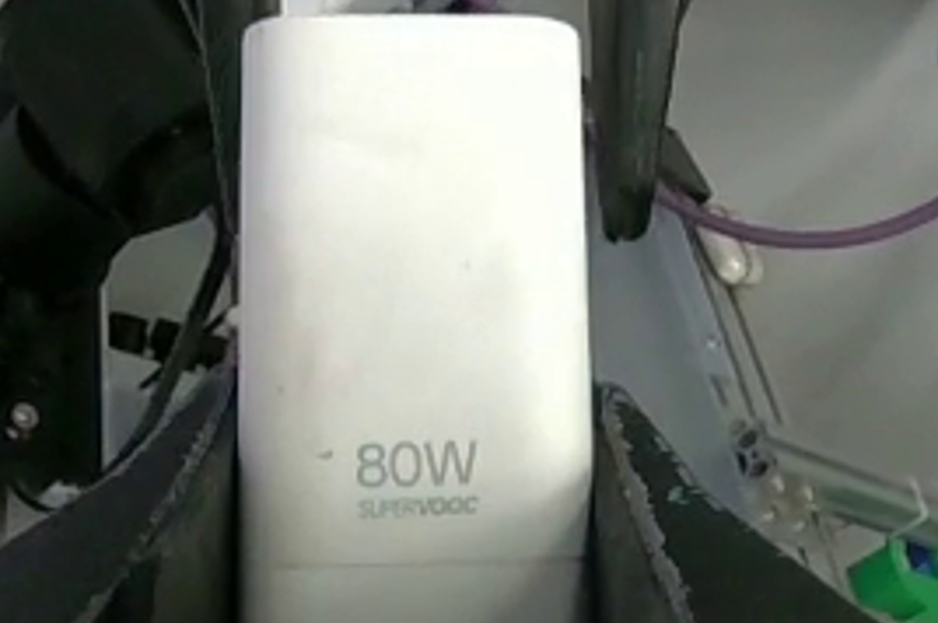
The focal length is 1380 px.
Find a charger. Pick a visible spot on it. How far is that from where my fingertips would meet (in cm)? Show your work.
Where the fingertips would meet: pixel (437, 406), depth ≈ 14.9 cm
Charger: pixel (414, 341), depth ≈ 12.0 cm
Forward = object depth - fingertip depth = 12.0 - 14.9 = -2.9 cm
Right of the fingertips ≈ -0.1 cm
Down from the fingertips ≈ -0.9 cm
Straight-line distance = √(forward² + right² + down²) = √((-2.9)² + (-0.1)² + (-0.9)²) = 3.0 cm
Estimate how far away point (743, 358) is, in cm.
91.9
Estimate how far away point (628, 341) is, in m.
0.828
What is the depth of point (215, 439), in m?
0.121
